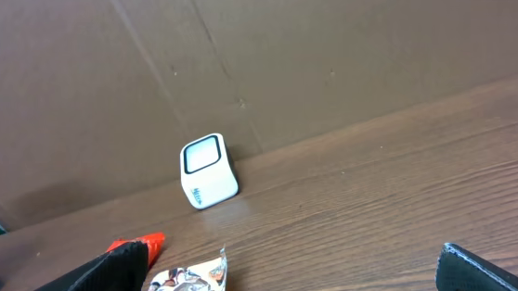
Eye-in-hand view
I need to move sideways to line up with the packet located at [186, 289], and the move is 11 cm to the left.
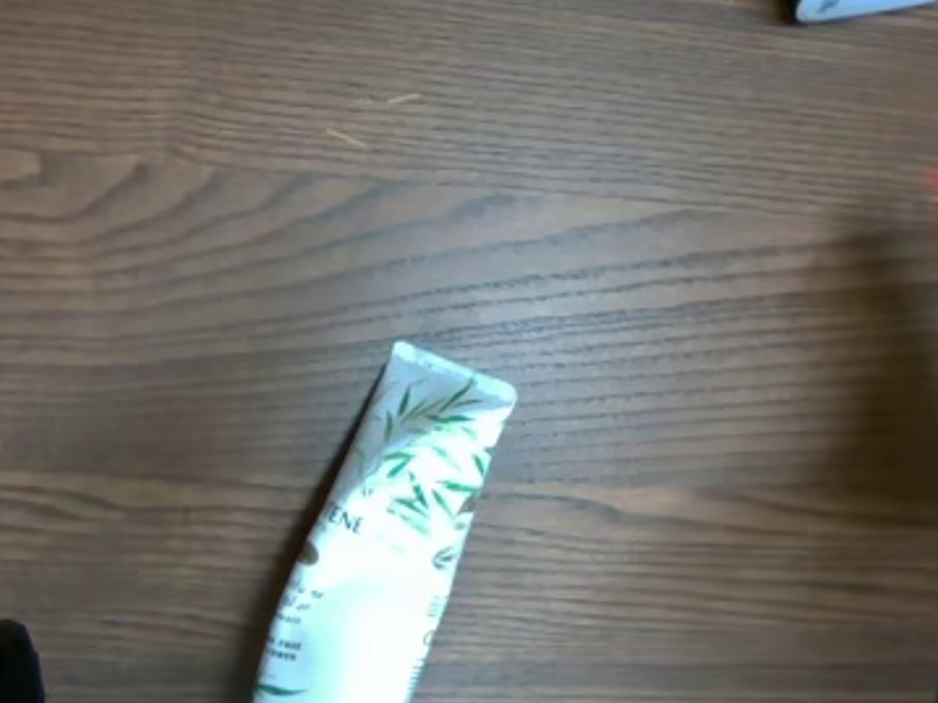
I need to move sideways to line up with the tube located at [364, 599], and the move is 4 cm to the left.
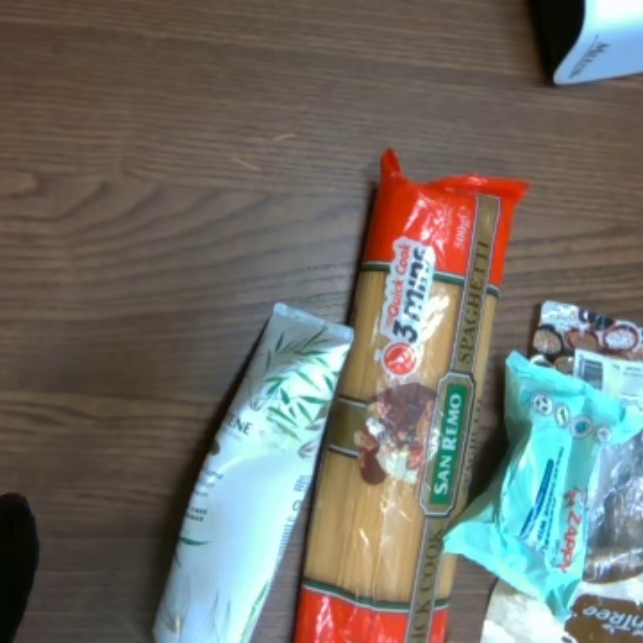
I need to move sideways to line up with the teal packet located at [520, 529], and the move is 10 cm to the right.
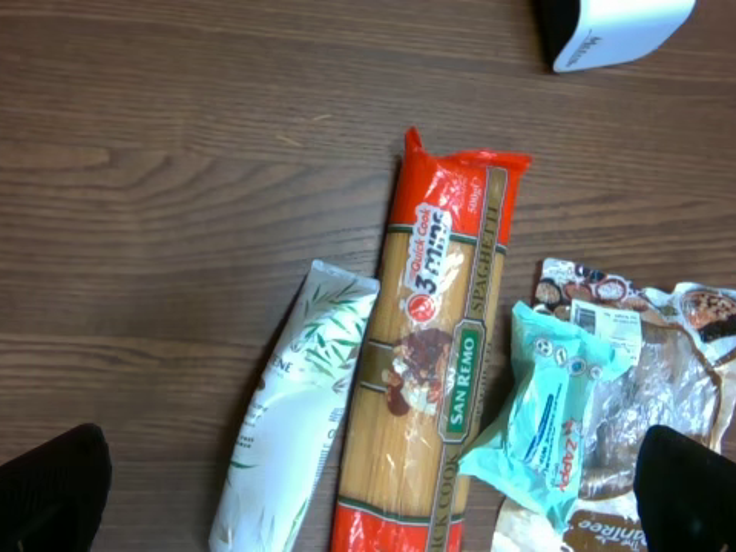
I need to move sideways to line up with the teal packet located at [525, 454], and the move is 10 cm to the right.
